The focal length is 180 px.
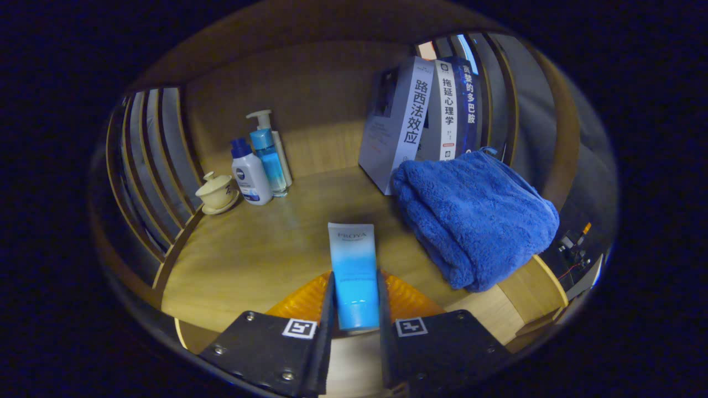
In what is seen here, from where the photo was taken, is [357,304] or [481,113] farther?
[481,113]

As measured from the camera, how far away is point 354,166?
0.397 meters

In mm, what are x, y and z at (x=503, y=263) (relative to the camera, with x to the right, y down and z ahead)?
(108, 49, 96)

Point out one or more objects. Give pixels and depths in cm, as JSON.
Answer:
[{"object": "white bottle", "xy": [250, 174], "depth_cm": 25.4}, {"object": "pump bottle", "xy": [275, 141], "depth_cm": 28.6}, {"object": "folded blue towel", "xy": [475, 213], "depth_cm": 12.9}, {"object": "lidded cream cup", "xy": [215, 190], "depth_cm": 25.2}, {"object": "wooden countertop", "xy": [260, 244], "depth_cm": 20.8}]

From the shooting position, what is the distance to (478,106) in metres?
0.190

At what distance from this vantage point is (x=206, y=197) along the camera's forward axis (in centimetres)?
24.9

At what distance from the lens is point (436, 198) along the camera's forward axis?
15.4cm

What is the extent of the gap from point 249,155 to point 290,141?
0.107m

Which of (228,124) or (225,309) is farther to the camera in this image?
(228,124)

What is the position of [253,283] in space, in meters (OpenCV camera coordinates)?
(-0.113, 0.094, 0.153)

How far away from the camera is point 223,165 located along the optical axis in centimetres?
30.8

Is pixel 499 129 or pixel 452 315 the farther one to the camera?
pixel 499 129

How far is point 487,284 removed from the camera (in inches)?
3.92

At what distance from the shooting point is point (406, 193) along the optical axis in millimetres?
199

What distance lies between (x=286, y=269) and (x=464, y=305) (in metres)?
0.179

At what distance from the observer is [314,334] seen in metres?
0.056

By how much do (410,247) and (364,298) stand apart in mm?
90

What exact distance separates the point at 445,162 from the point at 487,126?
4.35 inches
